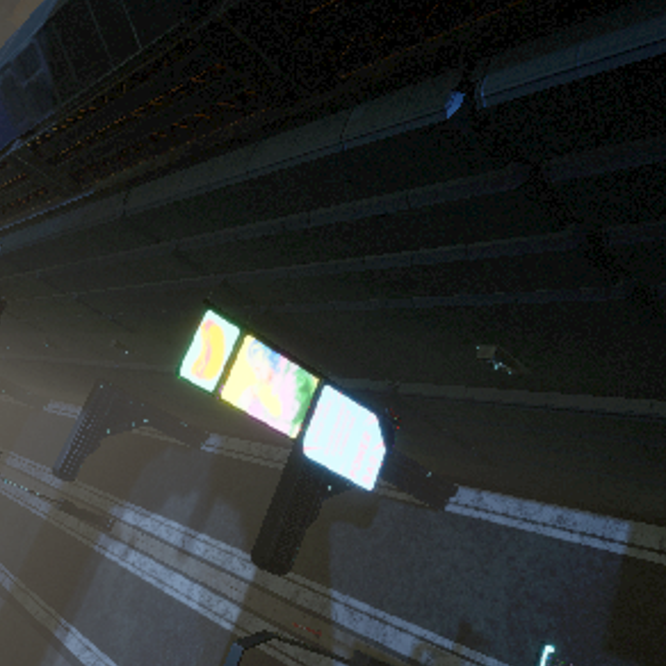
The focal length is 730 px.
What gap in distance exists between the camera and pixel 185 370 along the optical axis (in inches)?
441

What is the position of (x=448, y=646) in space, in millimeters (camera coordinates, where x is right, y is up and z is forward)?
(2522, -7040, 17127)

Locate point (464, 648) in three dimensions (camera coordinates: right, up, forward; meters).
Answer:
(2.83, -6.96, 16.85)

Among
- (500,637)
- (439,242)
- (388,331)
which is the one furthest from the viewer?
(500,637)

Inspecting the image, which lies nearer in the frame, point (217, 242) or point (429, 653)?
point (217, 242)

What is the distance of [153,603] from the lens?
2546cm

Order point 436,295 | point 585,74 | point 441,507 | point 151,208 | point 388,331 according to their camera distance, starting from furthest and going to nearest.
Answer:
point 441,507 → point 388,331 → point 151,208 → point 436,295 → point 585,74

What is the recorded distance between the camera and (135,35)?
7.16 metres

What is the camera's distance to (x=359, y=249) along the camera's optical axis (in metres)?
8.25

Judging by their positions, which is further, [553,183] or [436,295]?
[436,295]

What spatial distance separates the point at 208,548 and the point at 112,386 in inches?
256

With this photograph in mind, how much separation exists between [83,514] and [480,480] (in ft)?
57.9

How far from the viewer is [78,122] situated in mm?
9248

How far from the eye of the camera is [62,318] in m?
18.4

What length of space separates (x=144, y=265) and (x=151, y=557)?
1830 cm

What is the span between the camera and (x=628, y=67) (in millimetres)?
4543

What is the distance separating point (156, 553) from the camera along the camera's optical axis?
26.8 m

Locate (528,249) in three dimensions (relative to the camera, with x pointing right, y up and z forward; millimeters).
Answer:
(1811, 803, 7027)

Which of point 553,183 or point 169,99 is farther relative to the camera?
point 169,99

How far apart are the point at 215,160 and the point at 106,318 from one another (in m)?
9.10

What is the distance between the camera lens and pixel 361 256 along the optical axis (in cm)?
840

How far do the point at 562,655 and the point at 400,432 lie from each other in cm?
537

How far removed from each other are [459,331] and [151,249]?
485 cm
